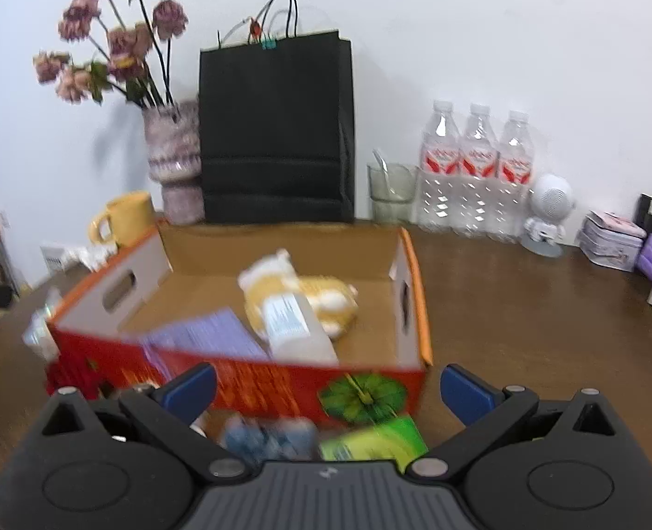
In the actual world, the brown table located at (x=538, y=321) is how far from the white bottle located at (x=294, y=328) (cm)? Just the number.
29.1
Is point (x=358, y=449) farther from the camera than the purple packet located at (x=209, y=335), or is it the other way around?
purple packet located at (x=209, y=335)
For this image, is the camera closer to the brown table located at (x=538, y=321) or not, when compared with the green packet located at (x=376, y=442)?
no
